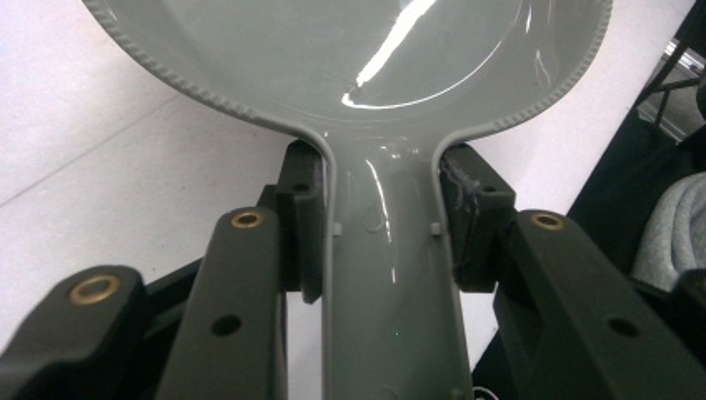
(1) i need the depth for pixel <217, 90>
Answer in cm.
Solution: 9.1 cm
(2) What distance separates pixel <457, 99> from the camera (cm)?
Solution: 11.7 cm
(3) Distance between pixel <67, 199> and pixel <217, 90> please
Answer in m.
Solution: 0.114 m
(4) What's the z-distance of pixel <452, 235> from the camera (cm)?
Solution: 8.7 cm
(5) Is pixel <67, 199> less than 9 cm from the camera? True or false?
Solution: false
